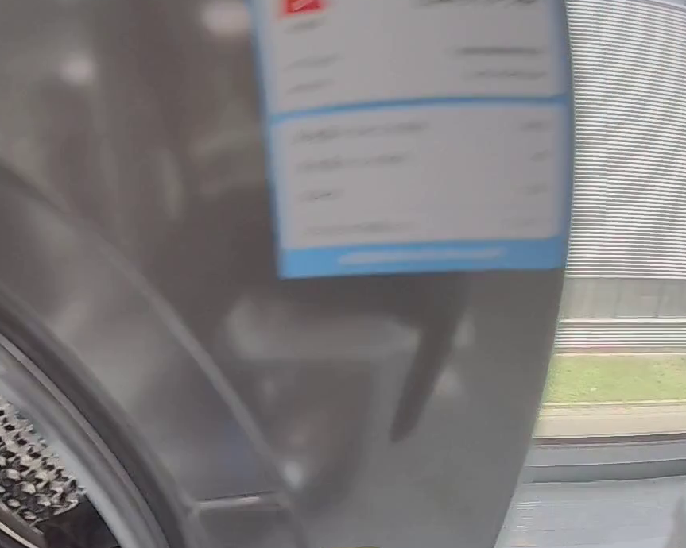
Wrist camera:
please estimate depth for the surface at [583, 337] 830 mm
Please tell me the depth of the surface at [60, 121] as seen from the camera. 86 mm
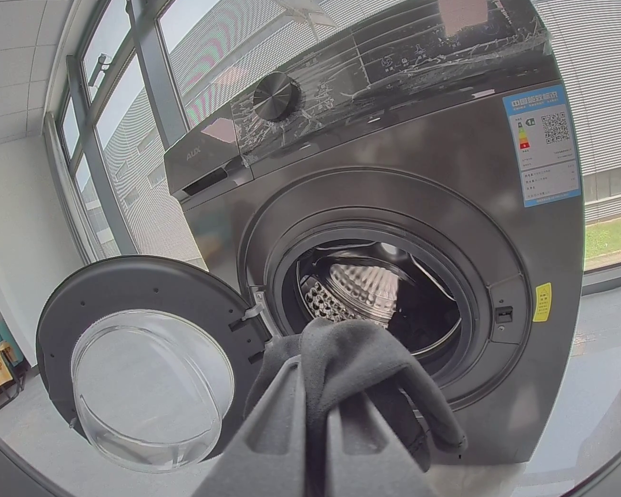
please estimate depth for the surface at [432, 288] 579 mm
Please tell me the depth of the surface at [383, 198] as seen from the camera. 272 mm
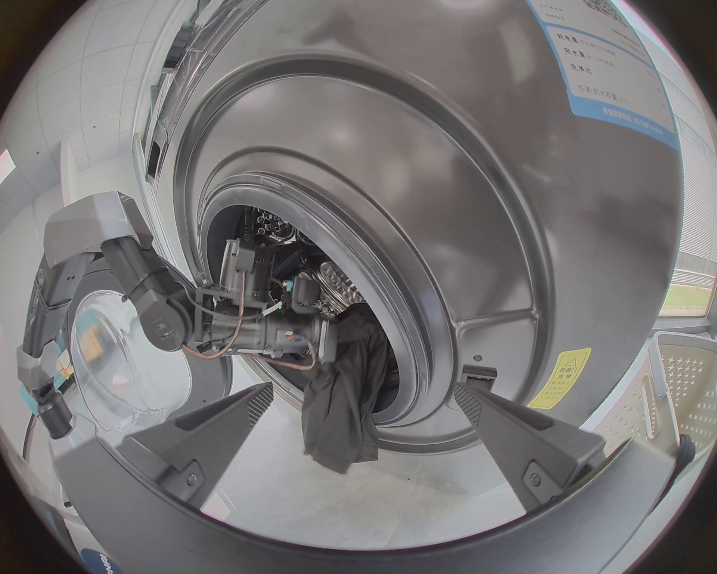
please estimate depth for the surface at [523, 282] 62 mm
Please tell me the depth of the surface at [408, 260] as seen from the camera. 89 mm
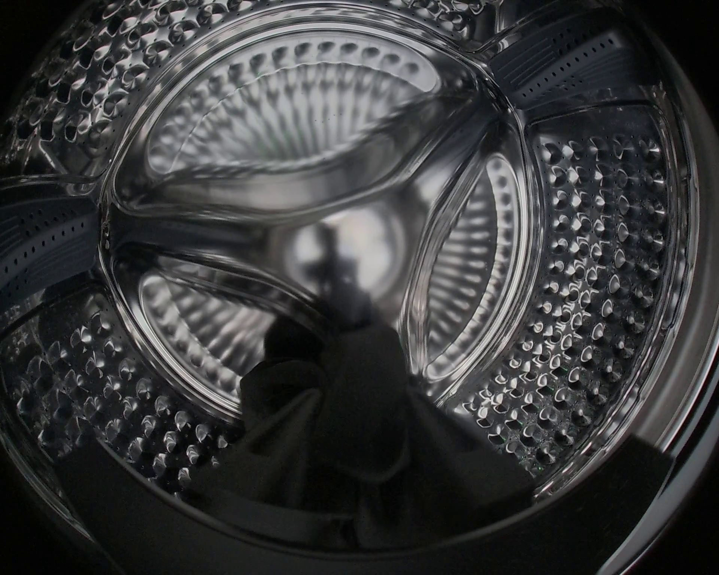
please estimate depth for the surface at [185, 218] 113 mm
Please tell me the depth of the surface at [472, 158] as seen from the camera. 149 mm
